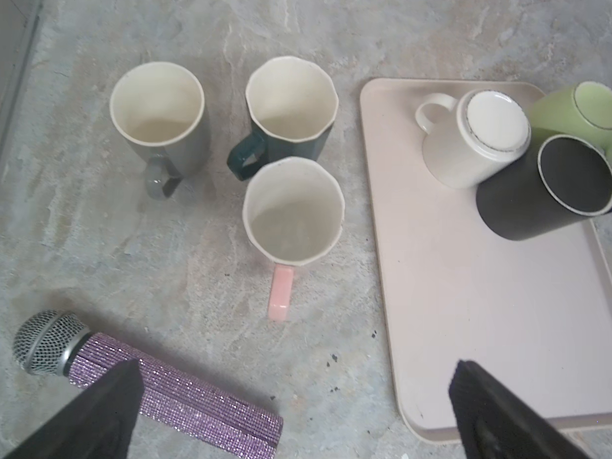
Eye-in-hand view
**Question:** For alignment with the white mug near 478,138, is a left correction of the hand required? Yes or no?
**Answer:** No

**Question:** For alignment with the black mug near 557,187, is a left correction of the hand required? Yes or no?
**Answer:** No

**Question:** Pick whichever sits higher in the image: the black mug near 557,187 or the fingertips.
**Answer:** The black mug near 557,187

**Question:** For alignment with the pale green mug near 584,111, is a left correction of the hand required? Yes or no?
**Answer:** No

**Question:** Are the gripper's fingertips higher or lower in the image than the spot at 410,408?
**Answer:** Higher

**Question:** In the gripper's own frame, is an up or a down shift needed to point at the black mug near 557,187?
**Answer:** Down

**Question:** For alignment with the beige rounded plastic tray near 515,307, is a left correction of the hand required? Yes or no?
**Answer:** No

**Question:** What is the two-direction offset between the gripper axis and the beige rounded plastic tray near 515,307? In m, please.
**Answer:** 0.246 meters right, 0.186 meters down

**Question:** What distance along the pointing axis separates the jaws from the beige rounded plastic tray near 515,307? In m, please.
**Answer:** 0.208 meters

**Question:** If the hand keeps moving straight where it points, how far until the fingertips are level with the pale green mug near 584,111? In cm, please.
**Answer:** 26.5 centimeters

